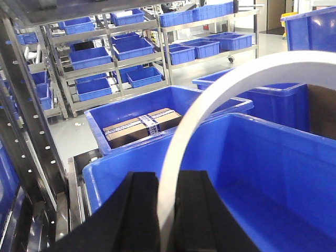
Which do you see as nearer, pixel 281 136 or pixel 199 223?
pixel 199 223

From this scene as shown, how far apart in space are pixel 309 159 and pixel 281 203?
12.8cm

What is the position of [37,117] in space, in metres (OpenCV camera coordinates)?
(-0.338, 0.006, 0.717)

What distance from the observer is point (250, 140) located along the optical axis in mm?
500

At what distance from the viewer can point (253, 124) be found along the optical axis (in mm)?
481

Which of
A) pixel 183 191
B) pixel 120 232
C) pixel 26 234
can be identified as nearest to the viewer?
pixel 120 232

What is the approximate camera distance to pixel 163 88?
3.270ft

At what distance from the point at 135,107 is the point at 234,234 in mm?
910

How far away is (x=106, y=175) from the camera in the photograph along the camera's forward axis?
1.526ft

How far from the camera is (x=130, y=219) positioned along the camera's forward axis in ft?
0.264

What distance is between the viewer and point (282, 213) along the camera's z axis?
0.454m

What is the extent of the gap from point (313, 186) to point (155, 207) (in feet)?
1.262

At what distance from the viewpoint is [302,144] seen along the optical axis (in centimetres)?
38.5

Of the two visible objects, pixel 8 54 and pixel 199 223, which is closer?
pixel 199 223

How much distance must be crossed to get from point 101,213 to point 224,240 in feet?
0.116

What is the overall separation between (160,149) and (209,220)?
429mm

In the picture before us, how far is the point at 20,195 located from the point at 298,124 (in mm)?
745

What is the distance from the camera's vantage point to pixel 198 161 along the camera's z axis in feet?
1.752

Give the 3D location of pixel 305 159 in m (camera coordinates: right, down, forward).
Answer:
(0.213, 0.065, 0.388)

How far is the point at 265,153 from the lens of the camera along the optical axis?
47.3 cm

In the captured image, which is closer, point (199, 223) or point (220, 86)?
point (199, 223)

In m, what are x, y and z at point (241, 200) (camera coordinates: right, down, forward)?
(0.155, 0.167, 0.512)

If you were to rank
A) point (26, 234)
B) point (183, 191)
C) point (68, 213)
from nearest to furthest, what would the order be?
point (183, 191) < point (26, 234) < point (68, 213)
